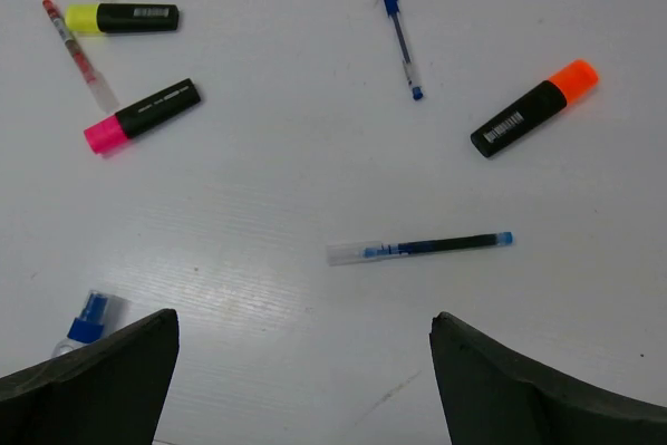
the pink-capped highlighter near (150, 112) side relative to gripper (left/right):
Left.
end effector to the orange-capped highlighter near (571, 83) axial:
9in.
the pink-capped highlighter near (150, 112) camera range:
15in.
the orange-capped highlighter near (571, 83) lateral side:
Right.
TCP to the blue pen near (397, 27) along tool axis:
12in.
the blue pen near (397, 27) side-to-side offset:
Right by 3in.
